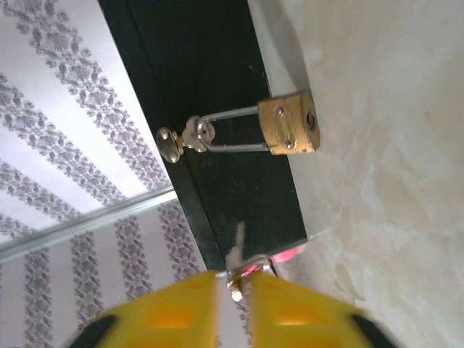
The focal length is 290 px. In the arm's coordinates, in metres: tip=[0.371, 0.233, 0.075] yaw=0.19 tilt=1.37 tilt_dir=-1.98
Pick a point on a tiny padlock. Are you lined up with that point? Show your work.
Tiny padlock: pixel (290, 130)
Going straight down, the gripper lands at: (411, 217)
Error right in the image ~ -0.051 m
Error up in the image ~ -0.034 m (as if seen from straight overhead; perspective puts the point's pixel above the landing spot)
Image right, in the arm's axes = (cos(yaw), sin(yaw)) = (cos(0.19), sin(0.19)) = (0.982, 0.189)
Image up, in the arm's axes = (-sin(yaw), cos(yaw)) = (-0.189, 0.982)
Move = error right * image right + error up * image up = -0.051 * (0.982, 0.189) + (-0.034) * (-0.189, 0.982) = (-0.044, -0.043) m
Goal = tip + move = (0.371, 0.233) + (-0.044, -0.043) = (0.327, 0.190) m
Distance to move = sqrt((-0.044)**2 + (-0.043)**2) = 0.062 m
Lined up (within 0.02 m)? 0.062 >= 0.02, so no
